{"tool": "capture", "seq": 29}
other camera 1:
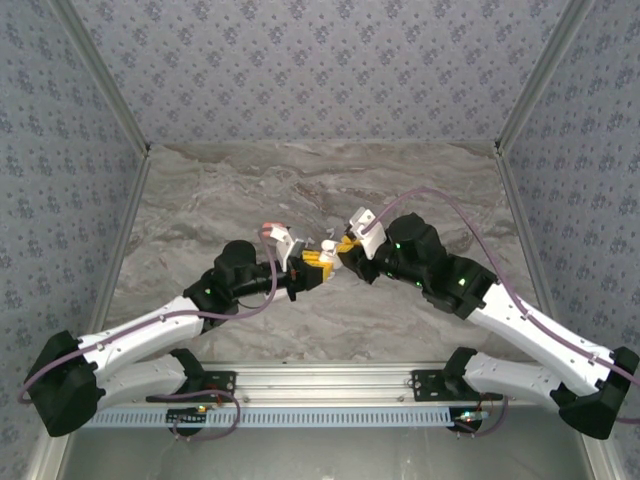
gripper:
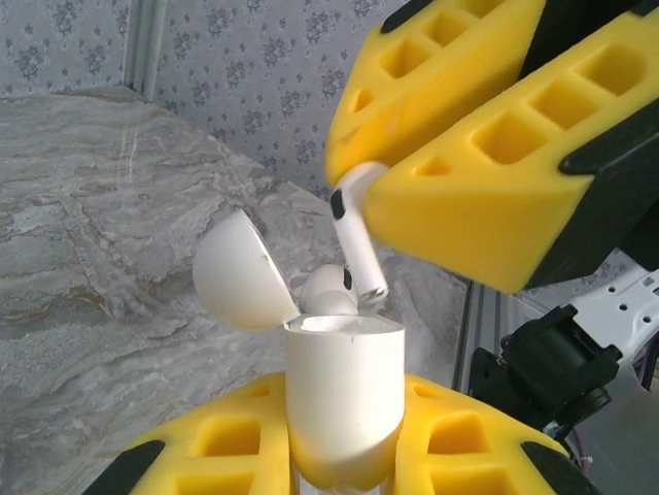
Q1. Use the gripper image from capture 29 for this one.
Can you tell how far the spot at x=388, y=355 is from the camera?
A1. Its depth is about 6.4 cm.

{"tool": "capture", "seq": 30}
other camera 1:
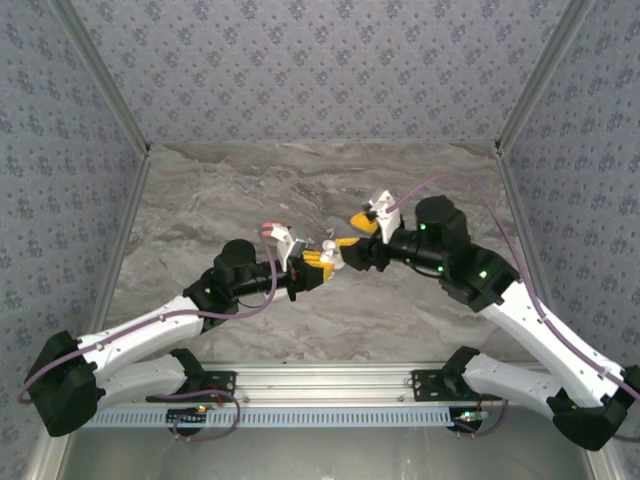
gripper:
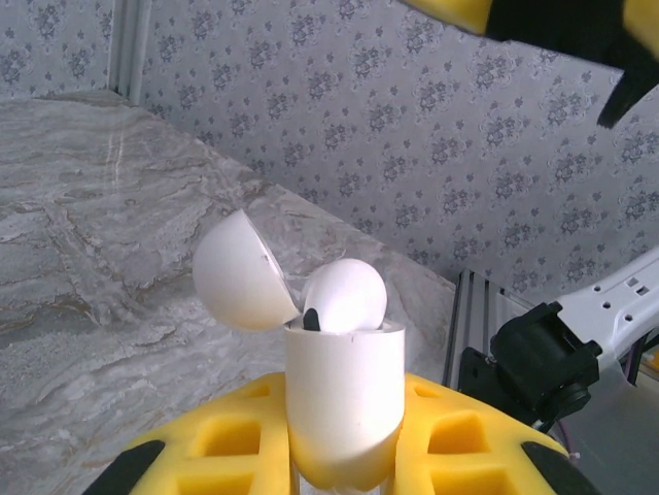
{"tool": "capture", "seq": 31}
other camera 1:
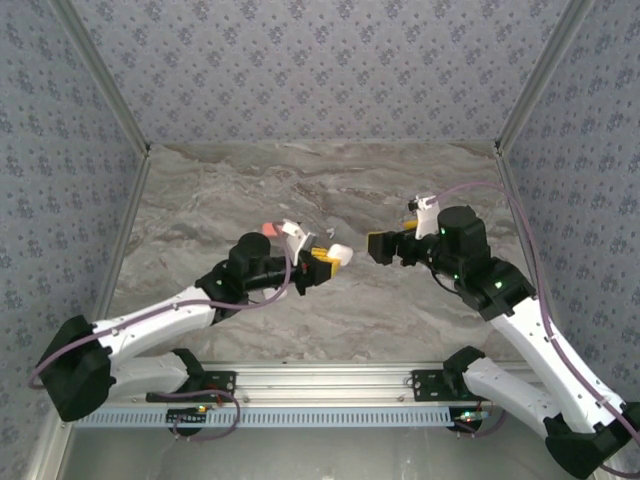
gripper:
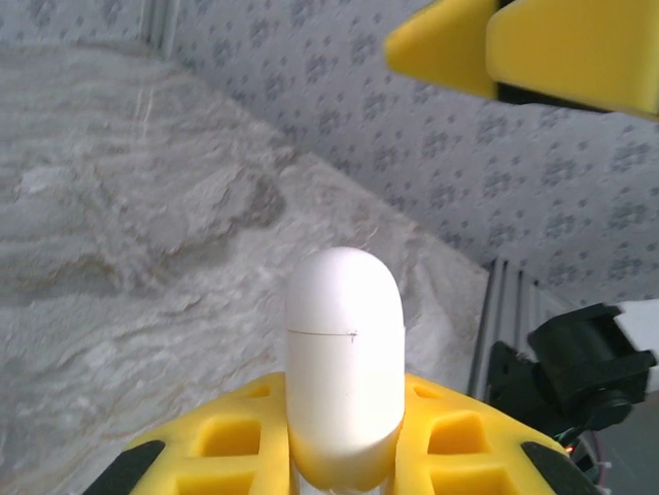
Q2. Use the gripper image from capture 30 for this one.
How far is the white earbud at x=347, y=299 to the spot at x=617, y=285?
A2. About 37.7 cm.

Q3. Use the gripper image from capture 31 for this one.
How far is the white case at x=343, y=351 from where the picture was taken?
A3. Estimated at 6.2 cm.

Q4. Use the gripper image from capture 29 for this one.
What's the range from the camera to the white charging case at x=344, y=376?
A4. I'd say 6.2 cm.

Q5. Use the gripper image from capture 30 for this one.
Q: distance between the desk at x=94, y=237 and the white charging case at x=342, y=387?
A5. Approximately 45.6 cm.

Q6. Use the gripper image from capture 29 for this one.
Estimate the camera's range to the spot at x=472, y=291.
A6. 64.7 cm, roughly.

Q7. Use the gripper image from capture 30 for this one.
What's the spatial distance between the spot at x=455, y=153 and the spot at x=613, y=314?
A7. They're about 36.9 cm apart.

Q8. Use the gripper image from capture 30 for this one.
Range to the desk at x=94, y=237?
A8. The depth is 43.4 cm.

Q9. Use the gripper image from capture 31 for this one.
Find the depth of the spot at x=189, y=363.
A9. The spot at x=189, y=363 sits about 32.1 cm away.

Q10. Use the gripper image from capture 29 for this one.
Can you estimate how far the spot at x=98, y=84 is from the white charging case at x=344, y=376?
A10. ~84.4 cm

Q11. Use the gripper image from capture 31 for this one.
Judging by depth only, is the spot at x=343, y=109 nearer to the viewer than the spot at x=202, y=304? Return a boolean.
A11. false

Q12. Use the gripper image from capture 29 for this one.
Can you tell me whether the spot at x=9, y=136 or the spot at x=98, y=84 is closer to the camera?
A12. The spot at x=9, y=136, by the look of it.

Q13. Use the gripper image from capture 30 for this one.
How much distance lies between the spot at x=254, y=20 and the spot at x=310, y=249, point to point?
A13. Looks like 39.4 cm.

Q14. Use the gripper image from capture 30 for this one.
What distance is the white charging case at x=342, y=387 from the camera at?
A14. Depth: 6.2 cm.

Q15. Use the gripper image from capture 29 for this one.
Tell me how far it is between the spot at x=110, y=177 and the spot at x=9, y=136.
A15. About 12.9 cm, straight-line.

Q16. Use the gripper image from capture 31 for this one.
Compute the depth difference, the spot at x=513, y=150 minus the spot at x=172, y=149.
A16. My estimate is 9.2 cm.

